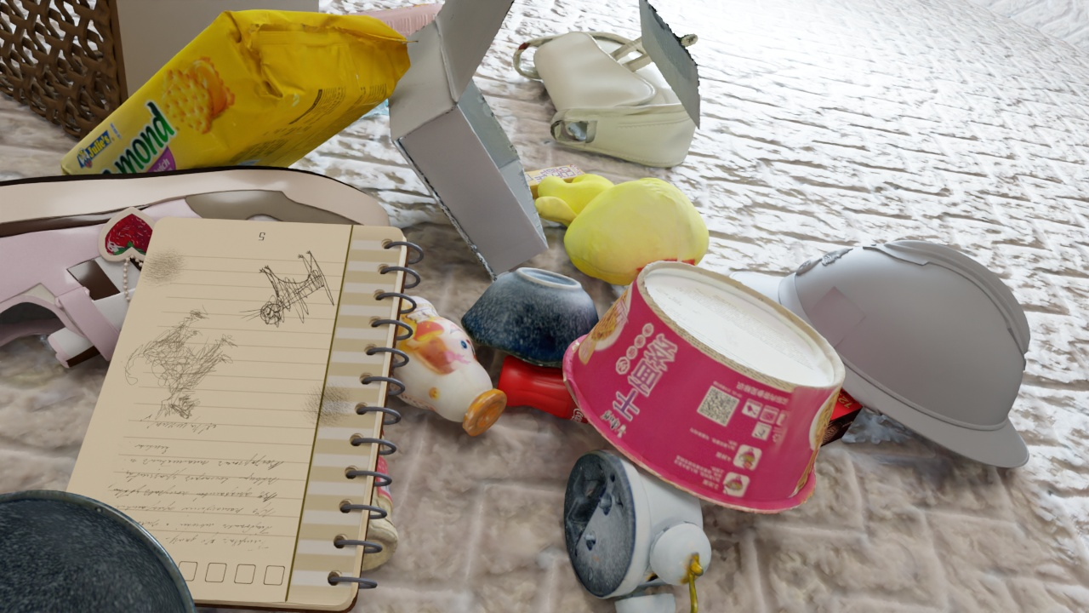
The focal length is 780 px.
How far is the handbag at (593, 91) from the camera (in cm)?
93.4
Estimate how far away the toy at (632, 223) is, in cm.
71.3
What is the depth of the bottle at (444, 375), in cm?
53.2
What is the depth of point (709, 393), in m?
0.45
